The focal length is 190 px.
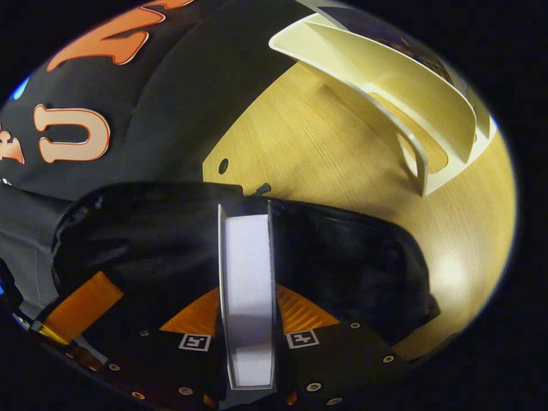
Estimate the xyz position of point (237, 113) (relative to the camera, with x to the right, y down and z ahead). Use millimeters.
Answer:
(-104, -338, 517)

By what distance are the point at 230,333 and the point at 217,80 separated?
56.0 cm

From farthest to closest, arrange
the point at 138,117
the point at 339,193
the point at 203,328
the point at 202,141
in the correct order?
the point at 202,141 → the point at 138,117 → the point at 339,193 → the point at 203,328

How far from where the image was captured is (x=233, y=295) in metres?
0.104

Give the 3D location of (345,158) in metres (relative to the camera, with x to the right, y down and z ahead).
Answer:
(0.119, -0.085, 0.278)

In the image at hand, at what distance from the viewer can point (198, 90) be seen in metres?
0.374

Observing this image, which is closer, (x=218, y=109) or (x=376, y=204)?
(x=376, y=204)

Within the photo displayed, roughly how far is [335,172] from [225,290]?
0.847 ft

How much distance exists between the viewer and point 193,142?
56.6cm

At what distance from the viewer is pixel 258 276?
0.363ft

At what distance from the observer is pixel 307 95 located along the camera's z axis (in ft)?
1.127

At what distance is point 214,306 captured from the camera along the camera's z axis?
10.0cm

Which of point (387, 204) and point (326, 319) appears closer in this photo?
point (326, 319)

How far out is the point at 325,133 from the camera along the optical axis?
309mm

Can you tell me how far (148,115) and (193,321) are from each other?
1.828 feet

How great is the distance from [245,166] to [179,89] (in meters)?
0.309

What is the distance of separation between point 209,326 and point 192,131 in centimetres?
60.6

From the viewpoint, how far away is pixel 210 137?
579 mm

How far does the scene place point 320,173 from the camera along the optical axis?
310 mm

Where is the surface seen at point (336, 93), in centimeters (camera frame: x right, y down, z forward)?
(13.8, -25.0, 28.8)

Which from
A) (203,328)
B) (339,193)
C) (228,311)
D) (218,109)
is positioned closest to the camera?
(203,328)

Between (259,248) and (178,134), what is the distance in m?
0.564

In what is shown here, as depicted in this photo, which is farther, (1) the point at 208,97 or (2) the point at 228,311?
(1) the point at 208,97
